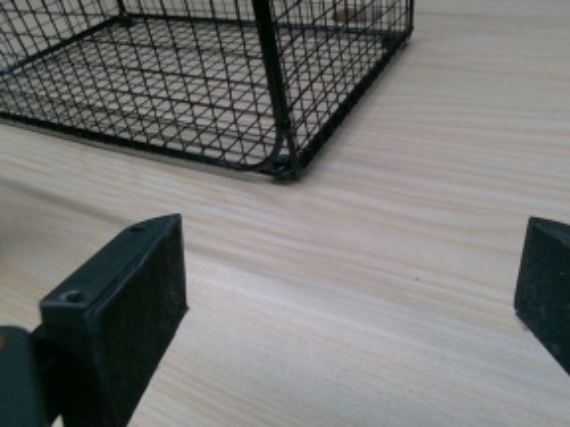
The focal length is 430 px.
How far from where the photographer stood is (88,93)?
33.9cm

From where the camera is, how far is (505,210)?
19.0 centimetres

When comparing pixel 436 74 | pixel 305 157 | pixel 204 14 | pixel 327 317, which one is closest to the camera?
pixel 327 317

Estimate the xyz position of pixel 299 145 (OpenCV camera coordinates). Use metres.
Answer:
(0.009, -0.038, 0.239)

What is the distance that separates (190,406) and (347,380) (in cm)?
5.2

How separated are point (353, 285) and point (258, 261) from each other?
43 mm

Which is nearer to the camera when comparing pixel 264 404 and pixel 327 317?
pixel 264 404

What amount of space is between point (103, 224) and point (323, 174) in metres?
0.11

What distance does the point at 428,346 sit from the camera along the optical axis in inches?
5.80

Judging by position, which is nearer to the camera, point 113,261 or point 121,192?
point 113,261

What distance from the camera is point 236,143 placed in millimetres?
257

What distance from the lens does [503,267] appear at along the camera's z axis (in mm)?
167

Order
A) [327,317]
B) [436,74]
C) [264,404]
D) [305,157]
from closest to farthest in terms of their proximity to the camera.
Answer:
[264,404] → [327,317] → [305,157] → [436,74]

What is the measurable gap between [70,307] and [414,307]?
12.8 cm

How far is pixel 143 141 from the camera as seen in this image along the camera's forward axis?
27.4 cm

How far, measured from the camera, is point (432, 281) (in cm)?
16.7

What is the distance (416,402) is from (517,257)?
0.08m

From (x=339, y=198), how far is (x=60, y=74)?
0.30 m

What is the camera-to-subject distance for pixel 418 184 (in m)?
0.21

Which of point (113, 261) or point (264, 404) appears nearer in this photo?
point (113, 261)

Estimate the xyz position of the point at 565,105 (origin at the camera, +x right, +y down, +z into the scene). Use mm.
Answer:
(168, -65, 246)

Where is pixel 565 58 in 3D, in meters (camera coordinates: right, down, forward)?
(0.198, -0.110, 0.290)

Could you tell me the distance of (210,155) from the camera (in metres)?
0.25
